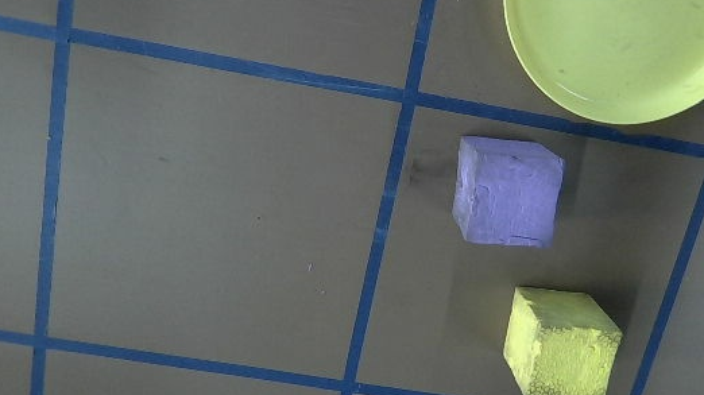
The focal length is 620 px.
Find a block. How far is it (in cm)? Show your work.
Location: (561, 339)
Edges: (505, 340), (615, 352)
Span in the image = √((615 - 505)² + (352 - 340)²) = 111 px
Physical span ≈ 8.3 cm
Depth = focal length × physical span / span in the image = 620 × 8.3 / 111 = 46.4 cm
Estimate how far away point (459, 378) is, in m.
0.507
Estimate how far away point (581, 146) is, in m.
0.460
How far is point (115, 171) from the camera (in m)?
0.452
